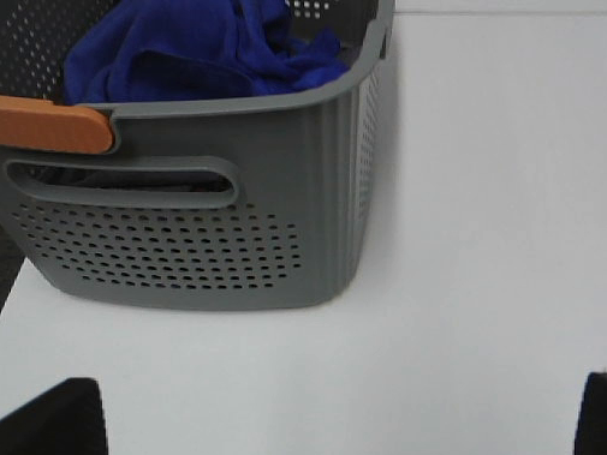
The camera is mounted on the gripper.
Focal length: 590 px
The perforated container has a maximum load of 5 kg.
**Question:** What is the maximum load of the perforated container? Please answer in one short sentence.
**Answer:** The maximum load of the perforated container is 5 kg.

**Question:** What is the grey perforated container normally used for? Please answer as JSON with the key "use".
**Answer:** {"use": "holding and carrying items such as laundry"}

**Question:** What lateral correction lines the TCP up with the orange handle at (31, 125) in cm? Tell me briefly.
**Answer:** Approximately 13.7 centimetres left.

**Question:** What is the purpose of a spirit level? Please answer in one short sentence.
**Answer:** A spirit level shows whether a surface is horizontal or vertical.

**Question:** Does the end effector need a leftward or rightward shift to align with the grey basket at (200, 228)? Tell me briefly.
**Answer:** left

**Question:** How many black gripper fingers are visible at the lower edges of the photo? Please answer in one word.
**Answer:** Two

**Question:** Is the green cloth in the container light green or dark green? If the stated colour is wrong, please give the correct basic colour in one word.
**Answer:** Blue

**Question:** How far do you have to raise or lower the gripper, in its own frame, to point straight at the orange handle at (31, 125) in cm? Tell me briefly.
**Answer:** Just 3.4 centimetres up.

